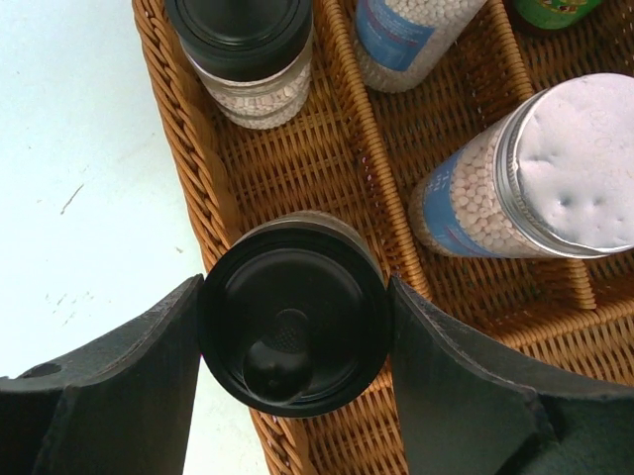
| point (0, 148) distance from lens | 28.8 centimeters |
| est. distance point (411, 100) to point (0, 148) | 28.7 centimeters |
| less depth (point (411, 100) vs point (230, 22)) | point (230, 22) |
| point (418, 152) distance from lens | 28.8 centimeters |
